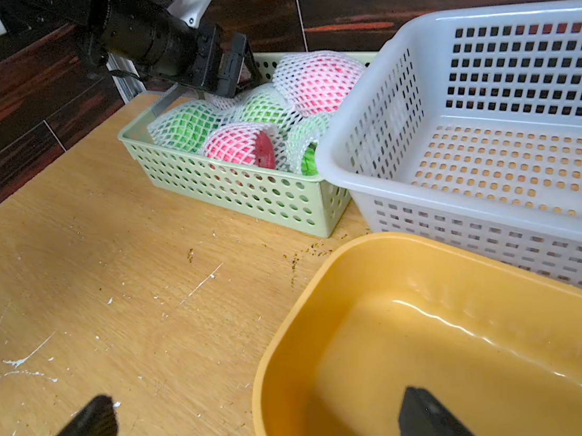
1. Relative to the gripper, is the green basket seen at [233, 191] on the left?
Yes
2. Compute the x-y correction (tool frame, no approach) needed to point the gripper at the apples seen at [320, 75]. (Unit: inches) A rough figure will do.
Right 3 in, up 1 in
3. How big is the sideways gap from the hand to the white basket seen at [532, 246], and which way (inches)? A rough figure will do.
Right 7 in
4. What lateral offset separates the yellow tub seen at [532, 415] from the gripper's fingertips (inches)? A rough figure will do.
Right 7 in
